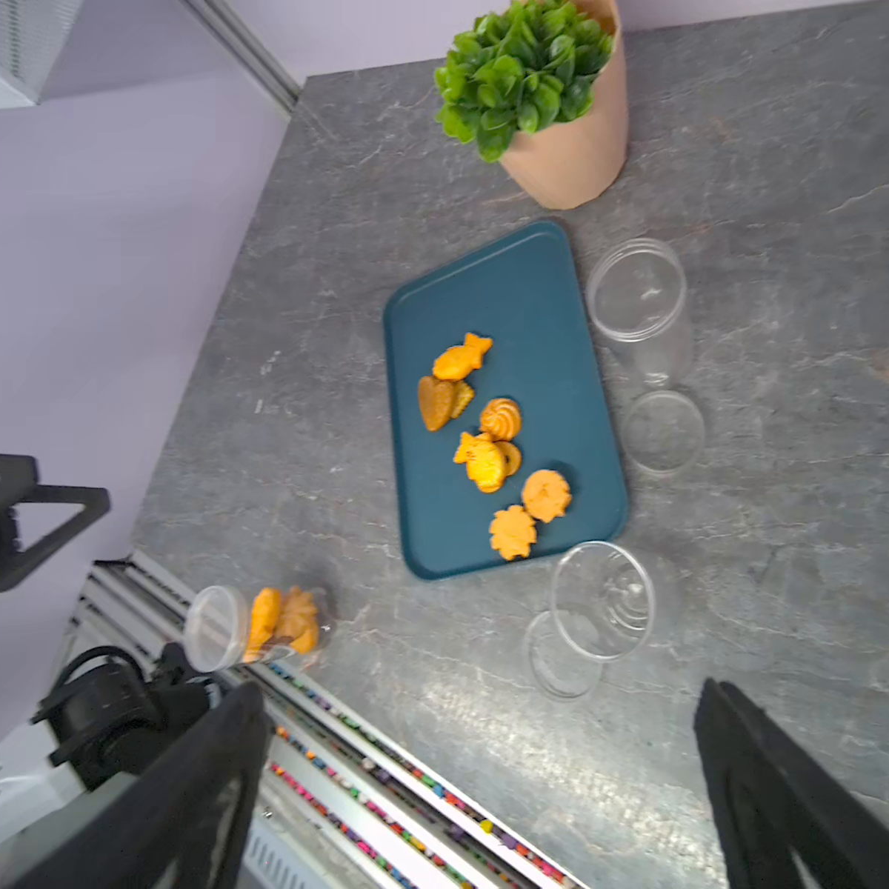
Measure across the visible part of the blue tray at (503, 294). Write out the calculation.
True size ≈ 22.1 cm
Opposite edges: (392, 421), (599, 376)
Size in the image = √((599 - 392)² + (421 - 376)²) = 212 px
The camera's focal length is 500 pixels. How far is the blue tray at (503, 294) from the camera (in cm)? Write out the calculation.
Depth = focal length × true size / size in the image = 500 × 22.1 / 212 = 52.1 cm
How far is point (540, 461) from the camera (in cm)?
45.2
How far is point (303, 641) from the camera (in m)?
0.493
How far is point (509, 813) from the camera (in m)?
0.397
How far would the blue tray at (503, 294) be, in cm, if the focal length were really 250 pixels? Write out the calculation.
Depth = focal length × true size / size in the image = 250 × 22.1 / 212 = 26.1 cm
